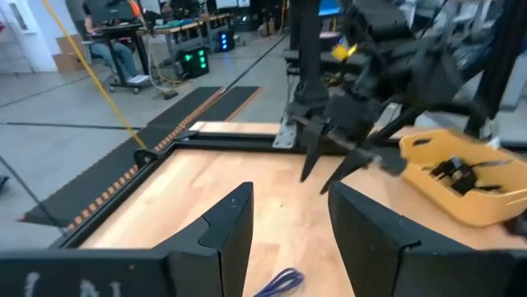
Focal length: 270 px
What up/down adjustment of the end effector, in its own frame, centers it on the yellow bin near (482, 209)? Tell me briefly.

It's 17cm down.

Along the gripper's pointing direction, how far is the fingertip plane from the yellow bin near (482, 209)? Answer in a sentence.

The fingertips would draw even with the yellow bin near (482, 209) after a forward move of 26cm.

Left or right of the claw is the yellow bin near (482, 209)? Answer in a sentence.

To bring the tool in line with the yellow bin near (482, 209), nudge it right.

